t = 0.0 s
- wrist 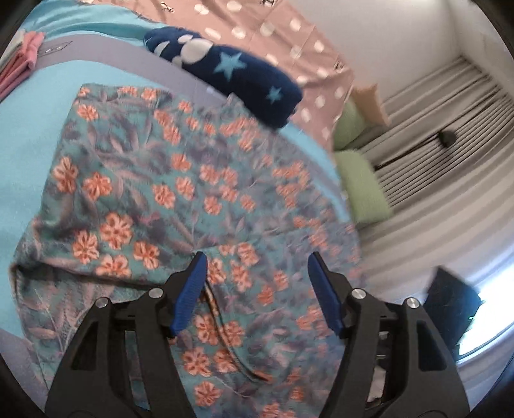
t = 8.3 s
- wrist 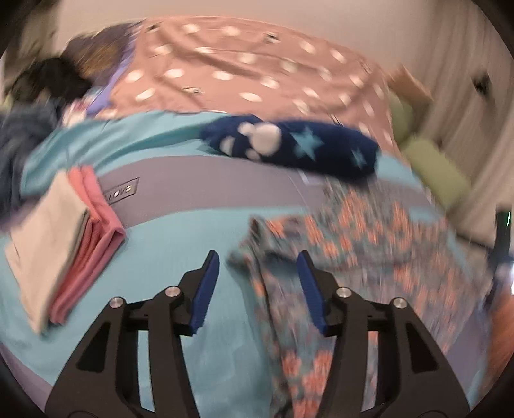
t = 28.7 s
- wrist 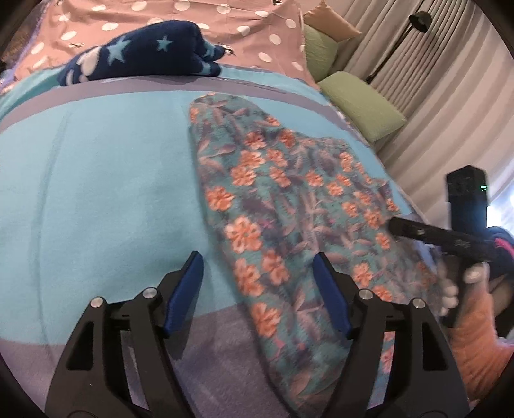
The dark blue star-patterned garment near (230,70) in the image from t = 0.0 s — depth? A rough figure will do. Its depth is about 279mm.
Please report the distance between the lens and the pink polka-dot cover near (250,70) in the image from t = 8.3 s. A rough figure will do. Approximately 716mm.
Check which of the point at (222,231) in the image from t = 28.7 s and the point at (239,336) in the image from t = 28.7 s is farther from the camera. The point at (222,231) in the image from t = 28.7 s is farther.
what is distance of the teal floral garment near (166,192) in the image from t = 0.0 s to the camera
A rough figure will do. It's about 129mm away.
